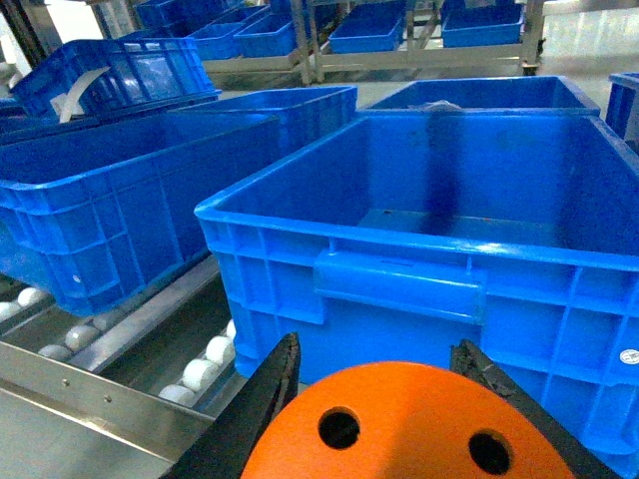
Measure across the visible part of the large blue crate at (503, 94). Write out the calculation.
True size ≈ 37.8 cm
Edges: (394, 92), (587, 96)
Size in pixels = sqrt((587 - 394)^2 + (96 - 92)^2) = 193 px
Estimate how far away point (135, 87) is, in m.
1.035
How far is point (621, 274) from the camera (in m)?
0.206
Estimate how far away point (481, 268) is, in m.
0.234
